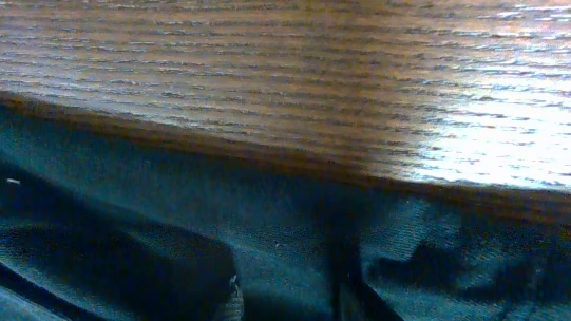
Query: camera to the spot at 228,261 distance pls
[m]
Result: ~0.098 metres
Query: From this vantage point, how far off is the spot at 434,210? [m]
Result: ~0.079 metres
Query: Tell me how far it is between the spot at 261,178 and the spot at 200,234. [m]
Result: ~0.026 metres
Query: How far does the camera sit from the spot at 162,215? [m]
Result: ~0.095 metres
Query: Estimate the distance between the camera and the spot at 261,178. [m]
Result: ~0.085 metres
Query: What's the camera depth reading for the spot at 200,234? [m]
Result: ~0.095 metres
